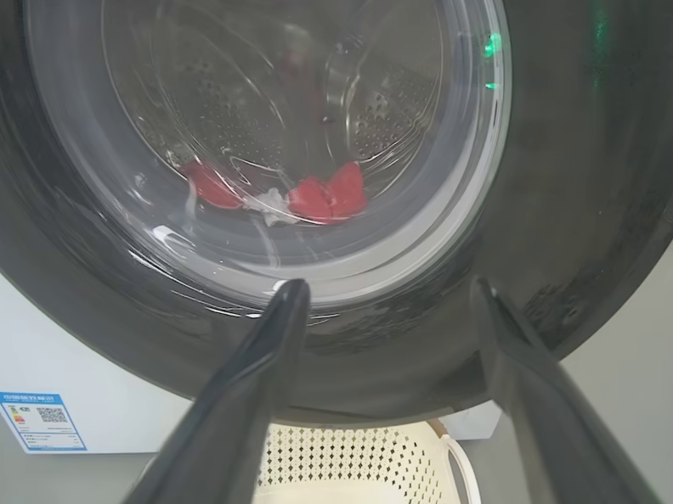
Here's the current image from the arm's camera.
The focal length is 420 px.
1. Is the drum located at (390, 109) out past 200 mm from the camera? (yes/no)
yes
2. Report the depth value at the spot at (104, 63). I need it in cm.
34.2 cm
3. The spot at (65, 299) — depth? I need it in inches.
14.3 in
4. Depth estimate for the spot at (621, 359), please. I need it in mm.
762 mm
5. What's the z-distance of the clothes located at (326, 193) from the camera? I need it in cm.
42.4 cm
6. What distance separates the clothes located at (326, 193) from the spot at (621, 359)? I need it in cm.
72.9 cm
